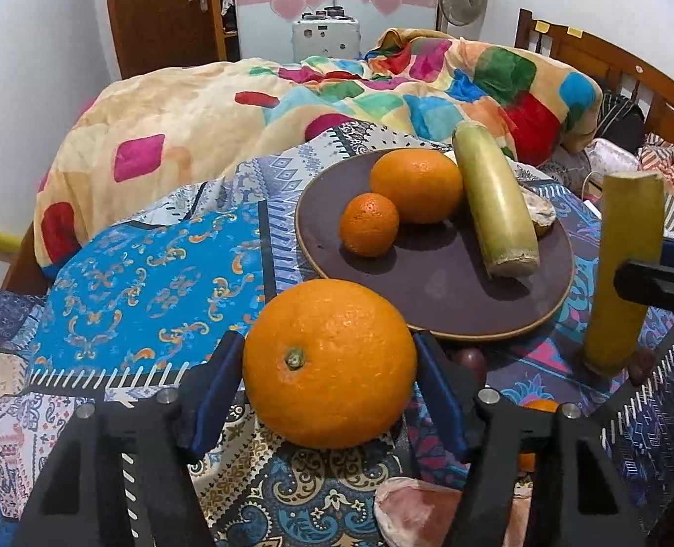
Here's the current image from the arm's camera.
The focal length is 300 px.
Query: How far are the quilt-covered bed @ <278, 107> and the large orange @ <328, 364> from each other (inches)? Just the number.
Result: 16.6
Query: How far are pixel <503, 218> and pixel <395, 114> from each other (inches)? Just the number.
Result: 14.7
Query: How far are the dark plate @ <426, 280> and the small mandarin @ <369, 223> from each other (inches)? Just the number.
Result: 1.9
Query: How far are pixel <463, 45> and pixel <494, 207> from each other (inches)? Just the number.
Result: 28.1
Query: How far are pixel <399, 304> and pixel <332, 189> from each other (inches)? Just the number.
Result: 4.3
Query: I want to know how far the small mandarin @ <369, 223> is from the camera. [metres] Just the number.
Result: 0.162
